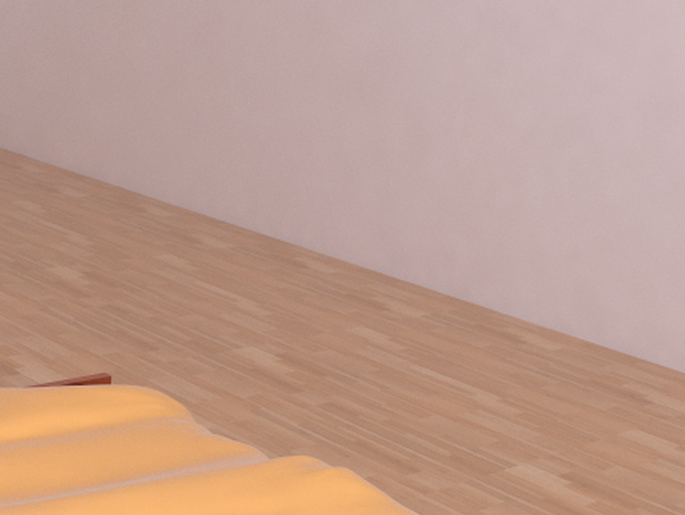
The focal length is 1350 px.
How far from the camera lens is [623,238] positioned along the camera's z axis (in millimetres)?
3394

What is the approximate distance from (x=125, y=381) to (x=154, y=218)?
166cm

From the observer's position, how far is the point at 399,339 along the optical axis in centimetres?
336

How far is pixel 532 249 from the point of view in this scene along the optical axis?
11.8 feet

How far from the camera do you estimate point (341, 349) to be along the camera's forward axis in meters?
3.23

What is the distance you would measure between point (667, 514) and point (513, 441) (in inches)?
14.9

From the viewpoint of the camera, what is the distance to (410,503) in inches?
93.8

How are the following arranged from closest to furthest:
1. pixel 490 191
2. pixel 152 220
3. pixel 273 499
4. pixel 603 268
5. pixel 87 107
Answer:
pixel 273 499 → pixel 603 268 → pixel 490 191 → pixel 152 220 → pixel 87 107

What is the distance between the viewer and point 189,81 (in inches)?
180

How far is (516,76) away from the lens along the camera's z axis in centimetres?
358

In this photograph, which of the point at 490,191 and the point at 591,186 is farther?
the point at 490,191

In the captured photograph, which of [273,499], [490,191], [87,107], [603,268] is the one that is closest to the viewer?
[273,499]

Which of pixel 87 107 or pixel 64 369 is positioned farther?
pixel 87 107

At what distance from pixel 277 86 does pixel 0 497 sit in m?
2.90

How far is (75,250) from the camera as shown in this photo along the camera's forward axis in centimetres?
393

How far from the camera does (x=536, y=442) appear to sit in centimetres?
274

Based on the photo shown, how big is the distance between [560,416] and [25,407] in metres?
1.49

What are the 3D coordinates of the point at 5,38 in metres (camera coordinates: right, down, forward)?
(-1.38, -0.89, 5.43)

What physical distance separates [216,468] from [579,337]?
6.90 ft

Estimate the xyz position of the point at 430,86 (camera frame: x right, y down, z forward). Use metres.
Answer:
(0.25, -0.48, 3.80)

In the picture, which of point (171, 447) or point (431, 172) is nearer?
point (171, 447)

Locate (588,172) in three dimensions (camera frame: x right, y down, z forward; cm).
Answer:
(62, -22, 345)

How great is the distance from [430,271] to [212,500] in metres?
2.44
